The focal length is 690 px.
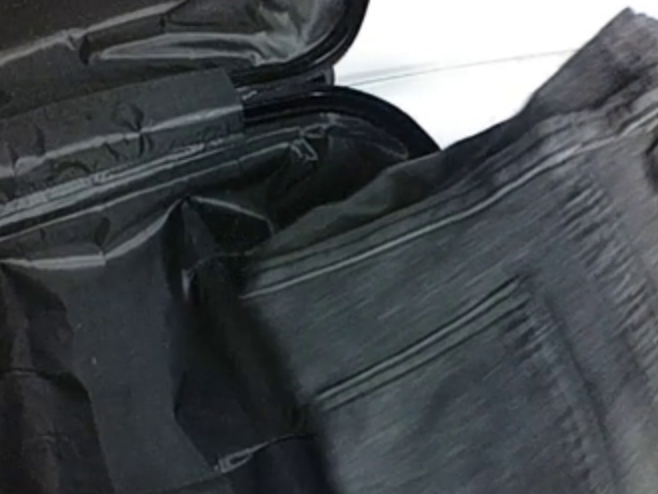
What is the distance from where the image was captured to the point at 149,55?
45.0 centimetres

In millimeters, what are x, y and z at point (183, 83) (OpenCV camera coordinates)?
(-93, -105, 424)

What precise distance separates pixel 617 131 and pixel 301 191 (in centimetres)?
27.4

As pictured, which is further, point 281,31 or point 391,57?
point 391,57

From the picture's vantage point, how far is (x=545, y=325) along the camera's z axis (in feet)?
0.77

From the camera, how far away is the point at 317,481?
35.9cm

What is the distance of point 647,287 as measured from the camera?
217mm

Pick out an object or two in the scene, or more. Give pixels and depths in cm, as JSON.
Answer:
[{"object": "garment", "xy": [577, 409], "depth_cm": 22.5}]

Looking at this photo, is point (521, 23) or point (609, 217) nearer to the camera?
point (609, 217)

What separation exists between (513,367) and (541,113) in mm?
94

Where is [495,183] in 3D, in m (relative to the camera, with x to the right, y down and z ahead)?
(0.061, -0.024, 0.248)

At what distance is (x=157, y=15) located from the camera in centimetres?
46.4

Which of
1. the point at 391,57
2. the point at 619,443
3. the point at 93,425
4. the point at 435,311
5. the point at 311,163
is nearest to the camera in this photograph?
the point at 619,443

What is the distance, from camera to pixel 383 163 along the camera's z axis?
442 millimetres

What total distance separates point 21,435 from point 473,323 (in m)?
0.27

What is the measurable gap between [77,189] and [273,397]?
6.86 inches

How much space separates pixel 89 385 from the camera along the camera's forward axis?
0.40m

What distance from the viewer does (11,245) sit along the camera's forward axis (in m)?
0.40
